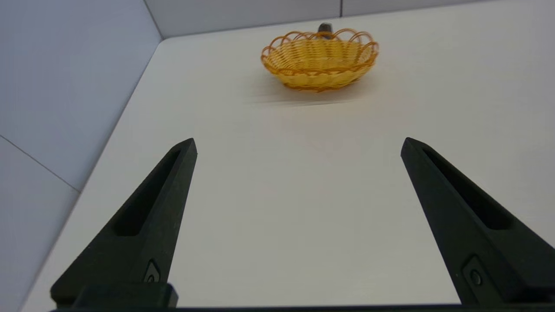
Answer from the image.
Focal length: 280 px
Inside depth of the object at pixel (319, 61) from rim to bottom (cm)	4.0 cm
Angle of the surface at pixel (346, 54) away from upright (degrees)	38 degrees
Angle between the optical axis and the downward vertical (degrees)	40 degrees
